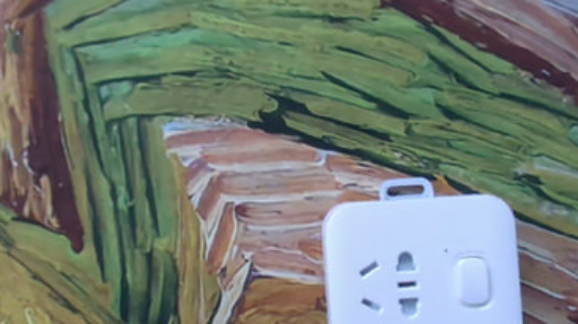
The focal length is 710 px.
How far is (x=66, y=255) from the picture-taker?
29.0cm

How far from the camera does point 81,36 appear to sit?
29.6cm

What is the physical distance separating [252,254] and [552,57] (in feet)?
0.489

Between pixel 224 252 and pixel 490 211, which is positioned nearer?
pixel 490 211

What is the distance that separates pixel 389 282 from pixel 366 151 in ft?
0.196

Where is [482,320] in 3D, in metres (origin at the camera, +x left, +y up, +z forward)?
(-0.072, -0.059, 0.258)

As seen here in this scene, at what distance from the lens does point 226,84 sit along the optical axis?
0.295 m

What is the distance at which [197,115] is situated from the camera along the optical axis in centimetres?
29.4

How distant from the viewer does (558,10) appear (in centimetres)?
29.6

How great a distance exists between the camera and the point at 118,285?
29.0cm

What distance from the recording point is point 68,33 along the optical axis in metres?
0.296

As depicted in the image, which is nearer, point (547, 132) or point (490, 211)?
point (490, 211)

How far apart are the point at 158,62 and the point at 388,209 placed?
0.112m

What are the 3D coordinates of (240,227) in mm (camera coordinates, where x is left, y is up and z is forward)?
(20, -27, 291)

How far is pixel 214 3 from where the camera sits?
297 millimetres

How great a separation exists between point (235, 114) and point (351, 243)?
0.075m

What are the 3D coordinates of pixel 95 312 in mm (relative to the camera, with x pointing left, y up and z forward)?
(78, -61, 289)

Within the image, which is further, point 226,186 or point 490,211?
point 226,186

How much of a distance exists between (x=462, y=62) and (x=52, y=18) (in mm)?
168

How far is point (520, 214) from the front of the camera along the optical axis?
0.957 feet

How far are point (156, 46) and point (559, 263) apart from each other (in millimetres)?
189
